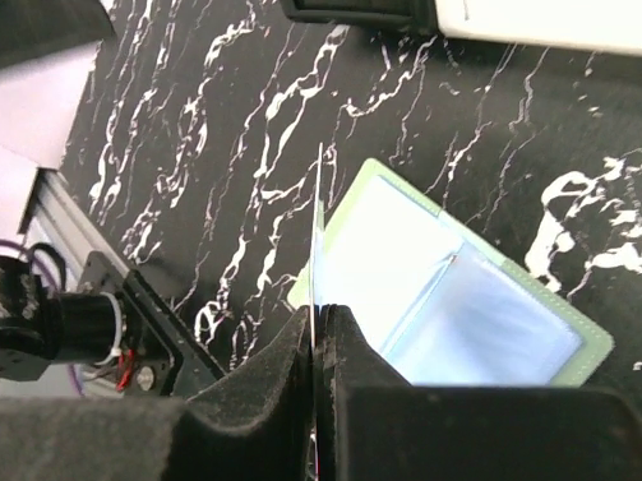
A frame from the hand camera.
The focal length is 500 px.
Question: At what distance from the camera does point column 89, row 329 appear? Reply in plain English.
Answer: Judging by eye, point column 89, row 329 is 42 cm from the camera.

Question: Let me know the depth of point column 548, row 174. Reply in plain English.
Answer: The camera sees point column 548, row 174 at a depth of 22 cm.

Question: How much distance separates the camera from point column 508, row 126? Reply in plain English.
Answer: Point column 508, row 126 appears at a camera distance of 24 cm.

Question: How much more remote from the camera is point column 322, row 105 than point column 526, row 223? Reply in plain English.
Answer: Point column 322, row 105 sits deeper in the scene than point column 526, row 223, by 10 cm.

